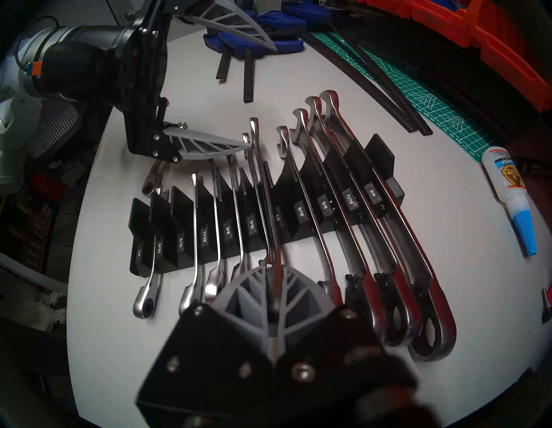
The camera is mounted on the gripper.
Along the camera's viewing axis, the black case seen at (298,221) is 5.8 inches out.
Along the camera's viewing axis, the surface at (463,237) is 5.7 inches out.
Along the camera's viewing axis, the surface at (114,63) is 4.7 inches out.
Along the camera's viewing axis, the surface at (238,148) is 7.3 inches out.
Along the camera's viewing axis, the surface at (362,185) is 6.1 inches out.
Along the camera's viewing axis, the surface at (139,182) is 9.1 inches out.
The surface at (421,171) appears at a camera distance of 7.1 inches.
